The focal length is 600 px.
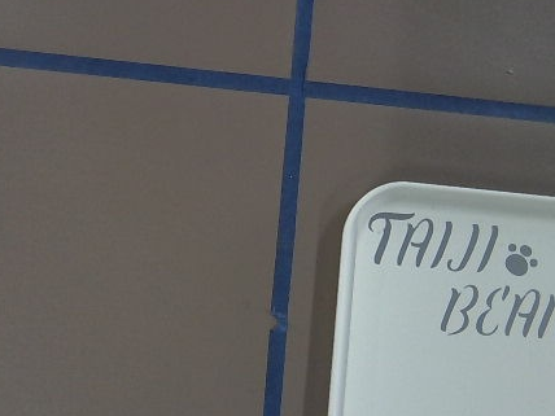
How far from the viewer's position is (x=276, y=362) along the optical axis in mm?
347

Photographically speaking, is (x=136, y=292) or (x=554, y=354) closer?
(x=136, y=292)

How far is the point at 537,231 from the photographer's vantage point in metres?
0.372

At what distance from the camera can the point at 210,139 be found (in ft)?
1.136

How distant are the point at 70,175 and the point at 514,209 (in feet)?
0.851

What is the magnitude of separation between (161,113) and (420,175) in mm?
156

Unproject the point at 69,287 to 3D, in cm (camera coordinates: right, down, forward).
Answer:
(-11.7, 4.5, 33.2)

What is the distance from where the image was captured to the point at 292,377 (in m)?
0.348

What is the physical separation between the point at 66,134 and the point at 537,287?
0.290 metres

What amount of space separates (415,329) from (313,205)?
0.094 meters

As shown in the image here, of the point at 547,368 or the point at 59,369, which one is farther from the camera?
the point at 547,368

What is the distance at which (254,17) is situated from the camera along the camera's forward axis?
35.2cm

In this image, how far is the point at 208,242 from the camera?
344 millimetres

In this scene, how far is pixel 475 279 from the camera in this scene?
1.196ft

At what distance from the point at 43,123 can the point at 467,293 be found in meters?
0.264

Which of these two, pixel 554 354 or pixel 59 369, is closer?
pixel 59 369

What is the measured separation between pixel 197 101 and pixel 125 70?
0.045 m

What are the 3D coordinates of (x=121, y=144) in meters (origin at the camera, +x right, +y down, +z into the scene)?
(-0.089, -0.036, 0.338)

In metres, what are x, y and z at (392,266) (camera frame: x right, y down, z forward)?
(0.067, 0.034, 0.357)

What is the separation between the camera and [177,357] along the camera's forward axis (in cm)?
33.9

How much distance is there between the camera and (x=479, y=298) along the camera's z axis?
36.4cm
